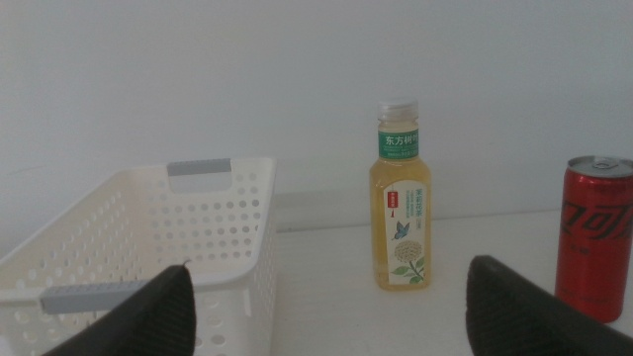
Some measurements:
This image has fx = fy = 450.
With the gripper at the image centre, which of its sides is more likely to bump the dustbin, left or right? left
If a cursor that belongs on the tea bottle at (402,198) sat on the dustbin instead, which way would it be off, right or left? left
